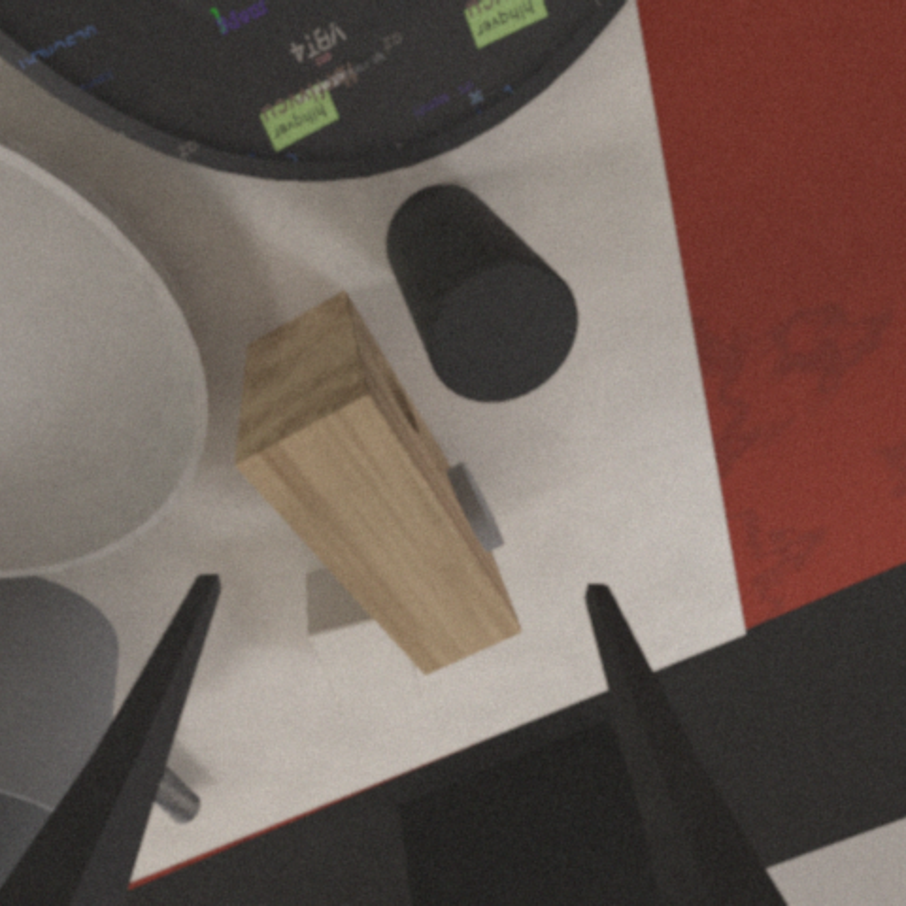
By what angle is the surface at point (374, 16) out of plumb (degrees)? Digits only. 90
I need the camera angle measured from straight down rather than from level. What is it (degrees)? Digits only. 38
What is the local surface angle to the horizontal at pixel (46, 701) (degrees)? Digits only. 83
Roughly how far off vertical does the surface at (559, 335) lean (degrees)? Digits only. 90
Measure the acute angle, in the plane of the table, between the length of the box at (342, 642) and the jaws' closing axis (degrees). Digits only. 79
